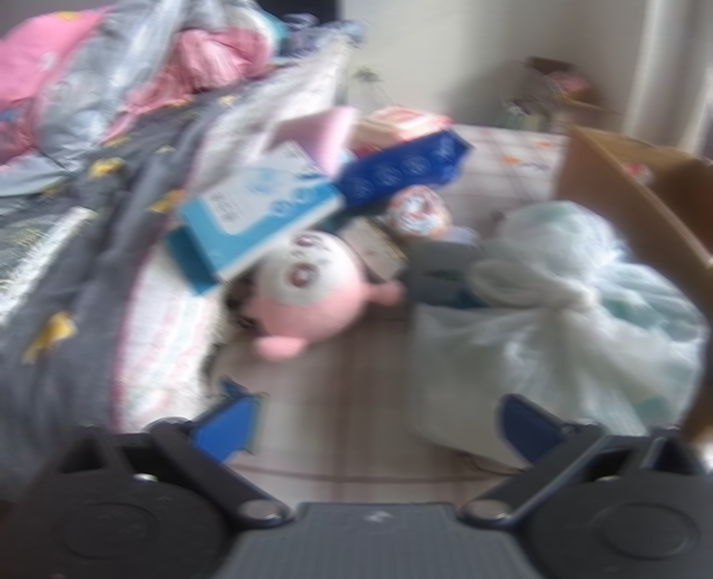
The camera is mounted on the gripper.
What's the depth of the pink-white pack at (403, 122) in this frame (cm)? 55.0
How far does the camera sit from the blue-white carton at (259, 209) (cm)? 28.2
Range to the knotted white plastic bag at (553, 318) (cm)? 21.3
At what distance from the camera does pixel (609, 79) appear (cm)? 136.3
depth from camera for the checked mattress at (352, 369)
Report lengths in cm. 29.5
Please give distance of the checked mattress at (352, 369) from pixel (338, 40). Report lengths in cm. 160.3
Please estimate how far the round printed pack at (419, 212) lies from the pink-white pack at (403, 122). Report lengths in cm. 30.9
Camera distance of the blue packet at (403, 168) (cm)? 31.4
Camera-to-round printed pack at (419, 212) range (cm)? 31.1
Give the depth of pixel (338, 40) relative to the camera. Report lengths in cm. 141.7
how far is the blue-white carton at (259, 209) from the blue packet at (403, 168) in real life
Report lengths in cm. 12.5
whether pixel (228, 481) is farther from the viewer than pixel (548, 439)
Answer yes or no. no
